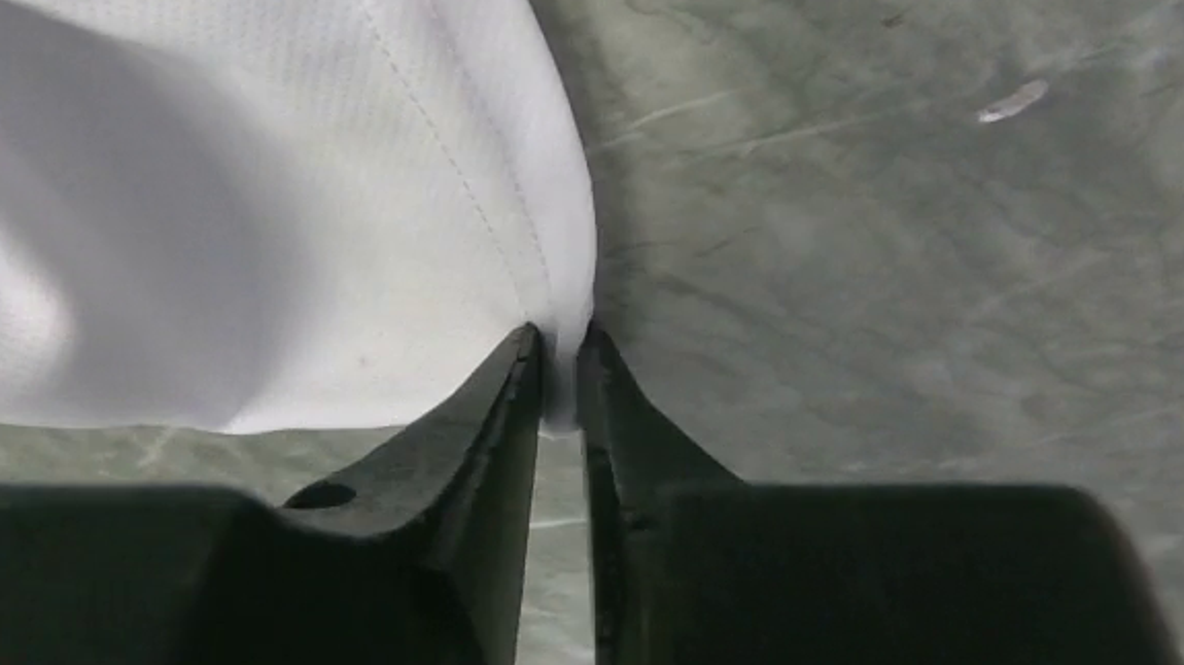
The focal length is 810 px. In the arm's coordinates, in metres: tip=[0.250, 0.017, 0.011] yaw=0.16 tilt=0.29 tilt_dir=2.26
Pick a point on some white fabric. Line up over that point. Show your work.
White fabric: at (248, 157)
Spot straight below the gripper: (557, 345)
Gap right in the picture: about -0.041 m
Gap up in the picture: about 0.044 m
Picture right, in the arm's axes = (cos(yaw), sin(yaw)) = (cos(0.16), sin(0.16)) = (0.987, 0.159)
Picture up, in the arm's axes = (-sin(yaw), cos(yaw)) = (-0.159, 0.987)
Move = gap right * picture right + gap up * picture up = -0.041 * (0.987, 0.159) + 0.044 * (-0.159, 0.987) = (-0.047, 0.037) m
New position = tip + move = (0.250, 0.017) + (-0.047, 0.037) = (0.203, 0.054) m
Length of the move = sqrt((-0.047)^2 + 0.037^2) = 0.060 m
Lined up to begin with (within 0.02 m)? 0.060 >= 0.02, so no
